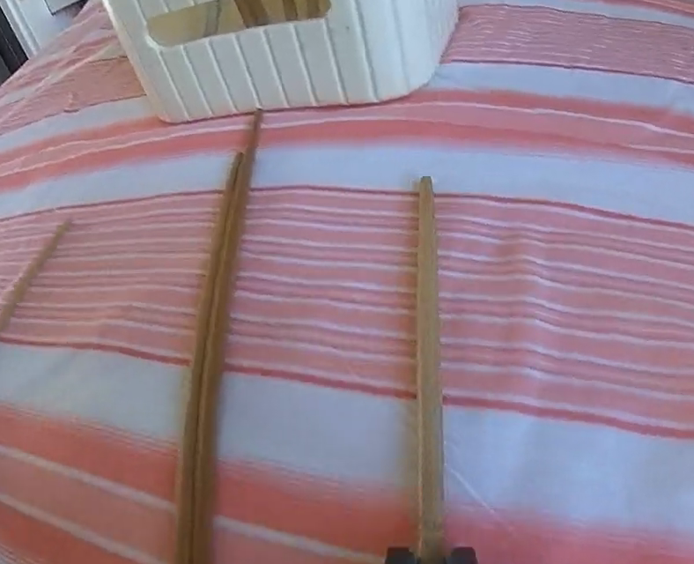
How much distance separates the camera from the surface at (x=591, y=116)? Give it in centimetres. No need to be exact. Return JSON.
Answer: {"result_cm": 21}
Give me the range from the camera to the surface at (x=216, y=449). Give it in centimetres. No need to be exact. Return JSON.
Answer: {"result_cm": 15}
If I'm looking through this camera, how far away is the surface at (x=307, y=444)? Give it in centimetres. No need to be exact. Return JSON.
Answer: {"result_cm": 14}
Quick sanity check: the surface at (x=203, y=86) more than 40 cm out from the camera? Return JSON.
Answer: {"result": false}
